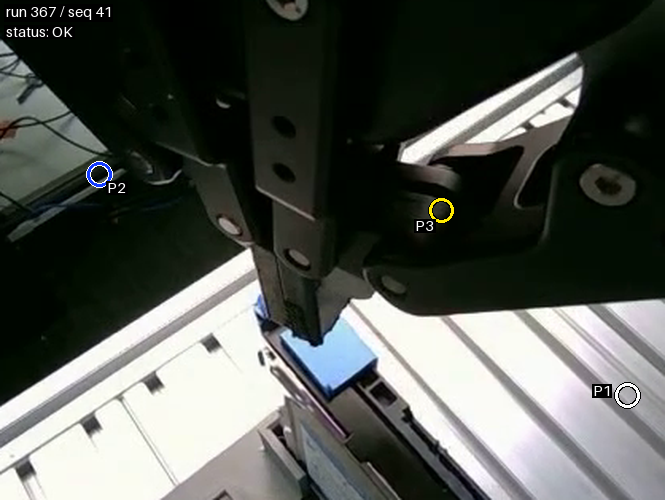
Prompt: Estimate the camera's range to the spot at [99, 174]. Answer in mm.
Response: 1294 mm

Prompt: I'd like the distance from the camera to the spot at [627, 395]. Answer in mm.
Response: 351 mm

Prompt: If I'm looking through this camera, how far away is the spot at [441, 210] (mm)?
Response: 109 mm

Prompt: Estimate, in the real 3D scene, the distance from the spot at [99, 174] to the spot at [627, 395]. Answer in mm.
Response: 1165 mm

